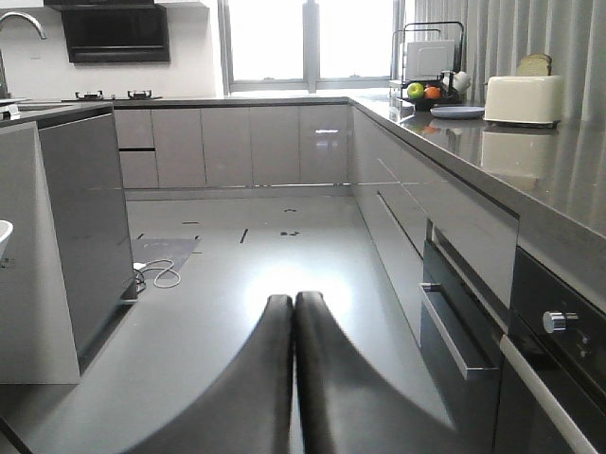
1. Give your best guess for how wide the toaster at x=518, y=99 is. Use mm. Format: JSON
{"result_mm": 151}
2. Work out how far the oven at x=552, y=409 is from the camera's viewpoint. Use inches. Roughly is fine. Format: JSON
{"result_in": 26}
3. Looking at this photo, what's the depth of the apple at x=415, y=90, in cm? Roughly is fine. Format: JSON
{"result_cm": 222}
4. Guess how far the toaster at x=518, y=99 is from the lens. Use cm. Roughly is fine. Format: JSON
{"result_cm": 149}
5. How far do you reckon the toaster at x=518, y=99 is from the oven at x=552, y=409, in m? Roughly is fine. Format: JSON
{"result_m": 1.09}
